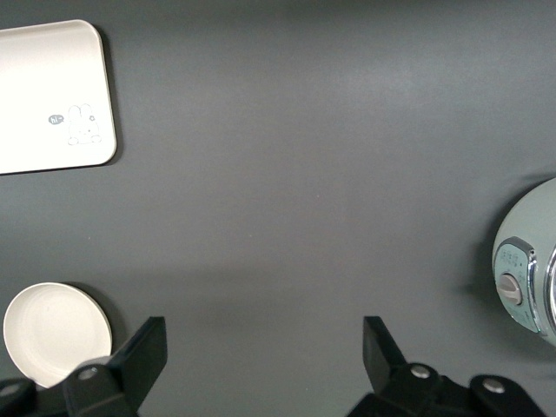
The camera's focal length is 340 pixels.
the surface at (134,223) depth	0.562 metres
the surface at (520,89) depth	0.474 metres
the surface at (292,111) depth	0.510 metres
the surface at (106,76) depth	0.531 metres
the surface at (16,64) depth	0.540 metres
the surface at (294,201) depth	0.529 metres
